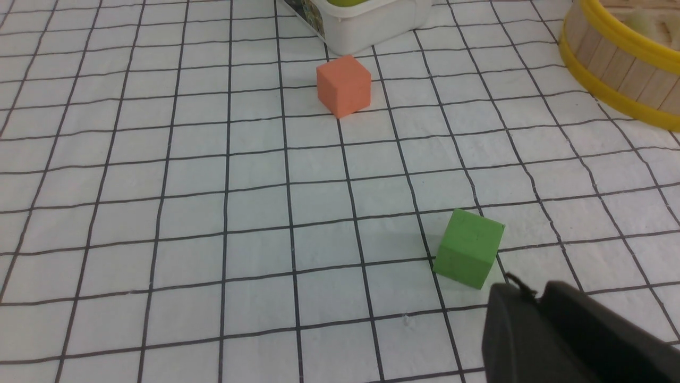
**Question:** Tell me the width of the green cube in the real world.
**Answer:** Something like 0.035 m.

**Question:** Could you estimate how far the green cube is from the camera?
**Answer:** Maybe 0.305 m.

